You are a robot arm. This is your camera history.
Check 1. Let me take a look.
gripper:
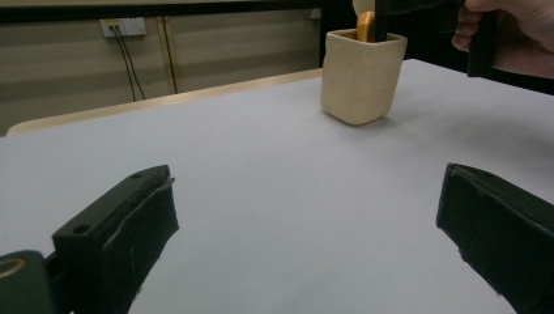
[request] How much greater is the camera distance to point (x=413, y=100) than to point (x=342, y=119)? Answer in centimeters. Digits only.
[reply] 8.1
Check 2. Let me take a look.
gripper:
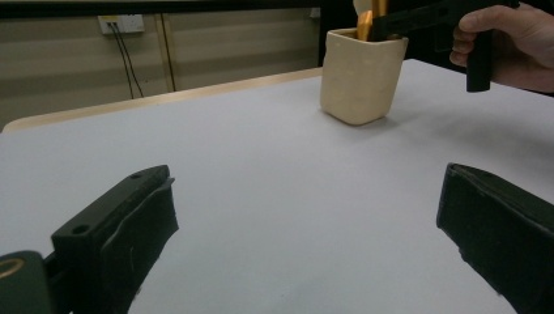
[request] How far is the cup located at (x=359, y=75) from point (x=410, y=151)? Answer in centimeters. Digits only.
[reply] 11.0
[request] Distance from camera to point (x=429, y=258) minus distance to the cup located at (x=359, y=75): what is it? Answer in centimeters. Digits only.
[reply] -12.4
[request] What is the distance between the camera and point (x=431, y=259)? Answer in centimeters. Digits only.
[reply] 21.5
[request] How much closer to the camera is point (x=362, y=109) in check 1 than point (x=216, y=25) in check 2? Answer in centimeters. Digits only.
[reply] 112.2
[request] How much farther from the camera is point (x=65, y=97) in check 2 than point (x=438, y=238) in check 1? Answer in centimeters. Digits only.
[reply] 101.3
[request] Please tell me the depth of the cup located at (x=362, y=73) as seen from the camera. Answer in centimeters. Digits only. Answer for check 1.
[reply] 33.8
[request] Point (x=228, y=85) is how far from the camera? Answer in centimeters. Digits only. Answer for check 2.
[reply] 56.0
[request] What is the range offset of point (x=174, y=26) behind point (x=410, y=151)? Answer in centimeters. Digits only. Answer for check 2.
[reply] 103.3
